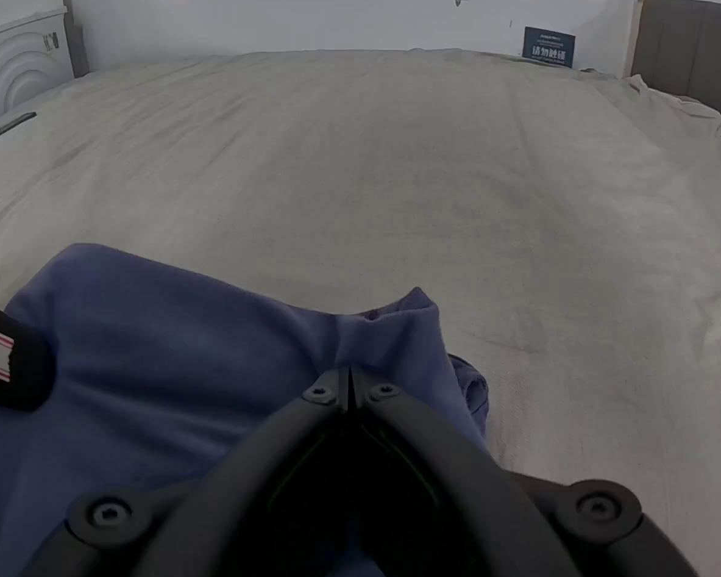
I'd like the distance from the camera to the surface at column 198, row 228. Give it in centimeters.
22.3cm.
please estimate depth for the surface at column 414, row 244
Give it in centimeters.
21.3cm.
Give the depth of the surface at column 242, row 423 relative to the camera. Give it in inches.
5.3in.
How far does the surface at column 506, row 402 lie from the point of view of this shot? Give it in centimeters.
14.5cm.
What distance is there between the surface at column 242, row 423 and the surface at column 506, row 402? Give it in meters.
0.113m.
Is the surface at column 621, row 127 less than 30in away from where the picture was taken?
Yes.
